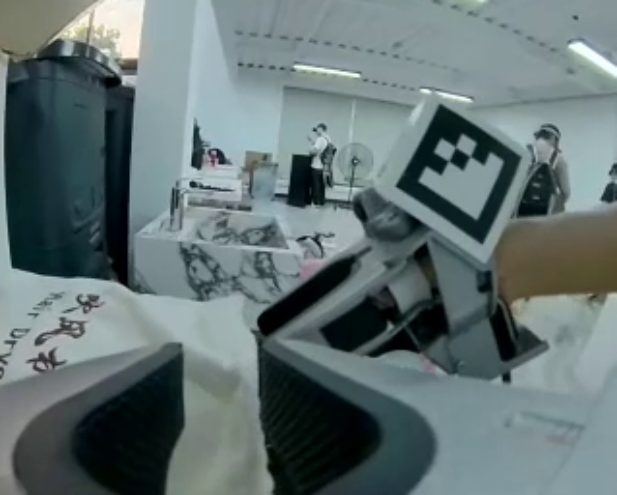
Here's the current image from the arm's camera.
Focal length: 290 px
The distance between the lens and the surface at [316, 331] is 16.8 cm.
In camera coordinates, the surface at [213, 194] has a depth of 149.6 cm.
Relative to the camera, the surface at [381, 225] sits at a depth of 17.6 cm.
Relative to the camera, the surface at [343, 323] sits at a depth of 17.1 cm.
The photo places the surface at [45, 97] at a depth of 46.4 cm.
